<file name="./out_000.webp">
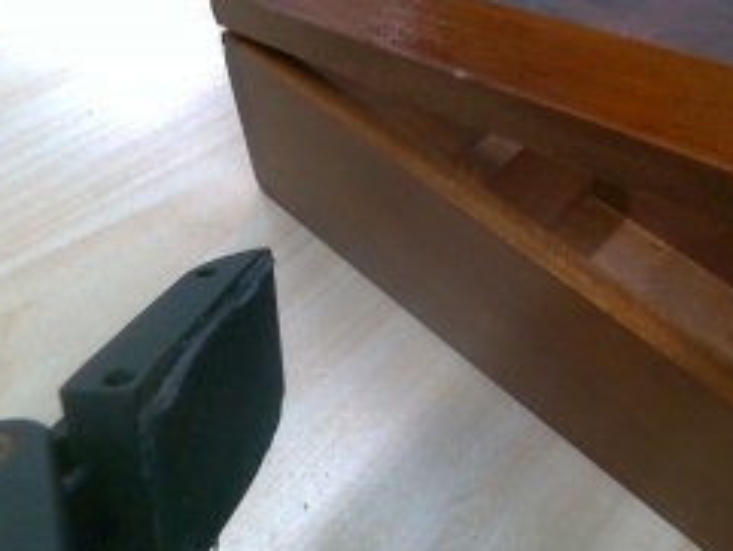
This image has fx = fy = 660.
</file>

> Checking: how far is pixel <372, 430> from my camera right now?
Roughly 0.150 m
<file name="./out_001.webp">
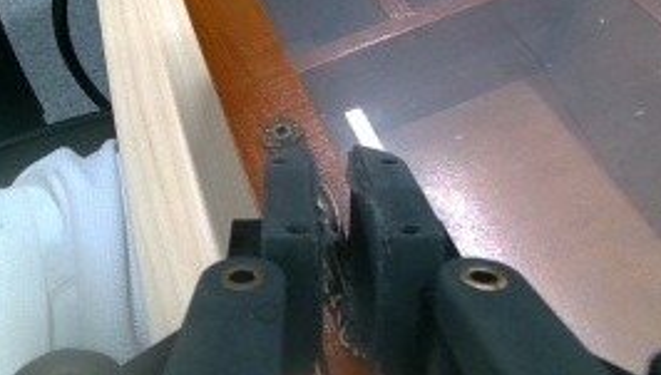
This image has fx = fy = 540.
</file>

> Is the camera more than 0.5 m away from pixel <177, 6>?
No
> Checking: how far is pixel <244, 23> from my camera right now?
Roughly 0.185 m
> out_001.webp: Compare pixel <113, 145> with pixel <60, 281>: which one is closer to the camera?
Pixel <60, 281>
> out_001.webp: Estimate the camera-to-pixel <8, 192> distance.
Roughly 0.326 m
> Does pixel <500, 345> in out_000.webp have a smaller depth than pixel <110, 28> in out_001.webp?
Yes
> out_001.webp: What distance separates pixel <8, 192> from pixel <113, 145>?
Roughly 0.071 m
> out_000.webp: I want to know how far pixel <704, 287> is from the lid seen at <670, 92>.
Roughly 0.099 m
